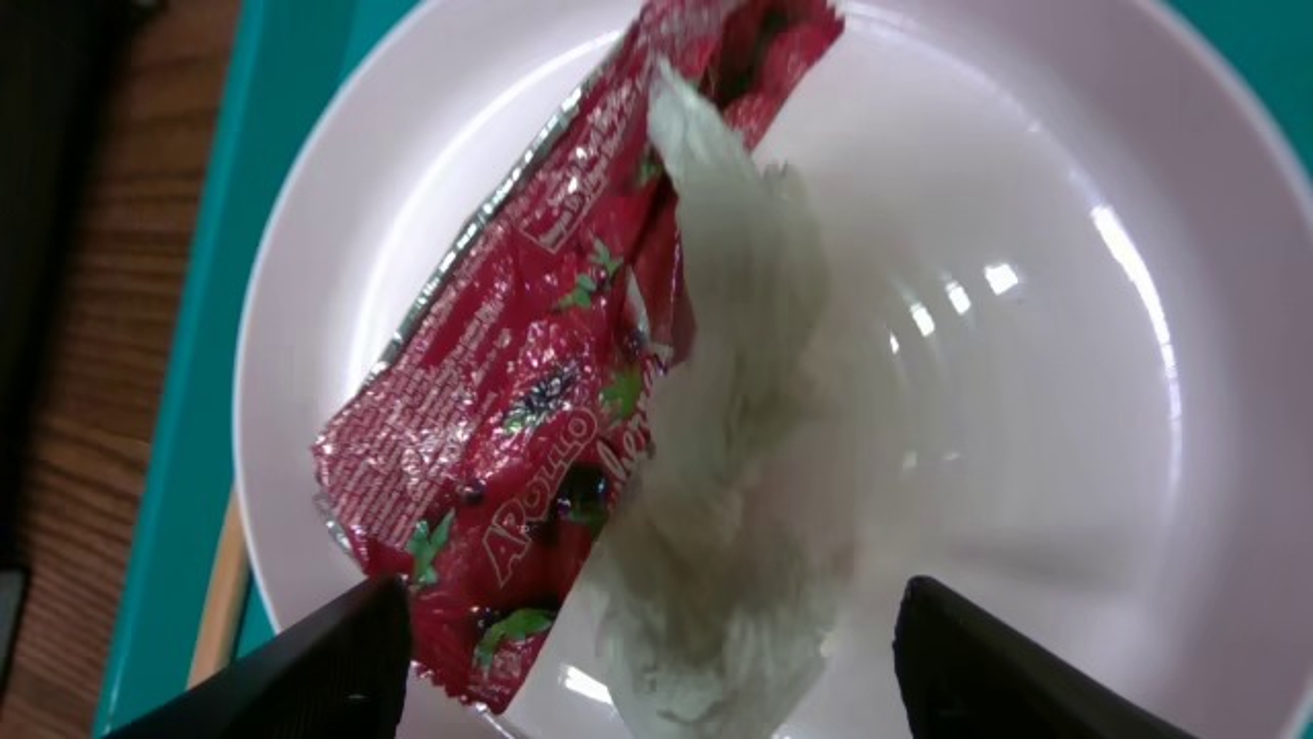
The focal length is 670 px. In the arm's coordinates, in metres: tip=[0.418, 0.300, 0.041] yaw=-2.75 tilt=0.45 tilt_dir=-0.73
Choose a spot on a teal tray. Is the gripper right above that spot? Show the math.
Teal tray: pixel (308, 40)
Where the gripper would land: (675, 565)
Gap right in the image ≈ -0.089 m
Gap up in the image ≈ 0.107 m
Image right, in the arm's axes = (cos(yaw), sin(yaw)) = (cos(-2.75), sin(-2.75)) = (-0.924, -0.382)
Image up, in the arm's axes = (-sin(yaw), cos(yaw)) = (0.382, -0.924)
Move = gap right × image right + gap up × image up = -0.089 × (-0.924, -0.382) + 0.107 × (0.382, -0.924) = (0.123, -0.065) m
Target = tip + move = (0.418, 0.300) + (0.123, -0.065) = (0.541, 0.235) m
Length of the move = √(0.123² + (-0.065)²) = 0.139 m
Lined up (within 0.02 m)? 0.139 ≥ 0.02, so no
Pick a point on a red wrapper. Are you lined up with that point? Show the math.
Red wrapper: pixel (481, 450)
Where the gripper would land: (675, 565)
Gap right in the image ≈ -0.032 m
Gap up in the image ≈ 0.020 m
Image right, in the arm's axes = (cos(yaw), sin(yaw)) = (cos(-2.75), sin(-2.75)) = (-0.924, -0.382)
Image up, in the arm's axes = (-sin(yaw), cos(yaw)) = (0.382, -0.924)
Move = gap right × image right + gap up × image up = -0.032 × (-0.924, -0.382) + 0.020 × (0.382, -0.924) = (0.037, -0.006) m
Target = tip + move = (0.418, 0.300) + (0.037, -0.006) = (0.455, 0.294) m
Length of the move = √(0.037² + (-0.006)²) = 0.037 m
Lined up (within 0.02 m)? 0.037 ≥ 0.02, so no
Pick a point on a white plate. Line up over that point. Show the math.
White plate: pixel (1032, 144)
Where the gripper would land: (675, 565)
Gap right in the image ≈ 0.057 m
Gap up in the image ≈ 0.070 m
Image right, in the arm's axes = (cos(yaw), sin(yaw)) = (cos(-2.75), sin(-2.75)) = (-0.924, -0.382)
Image up, in the arm's axes = (-sin(yaw), cos(yaw)) = (0.382, -0.924)
Move = gap right × image right + gap up × image up = 0.057 × (-0.924, -0.382) + 0.070 × (0.382, -0.924) = (-0.026, -0.086) m
Target = tip + move = (0.418, 0.300) + (-0.026, -0.086) = (0.392, 0.214) m
Length of the move = √((-0.026)² + (-0.086)²) = 0.090 m
Already lined up (within 0.02 m)? 0.090 ≥ 0.02, so no
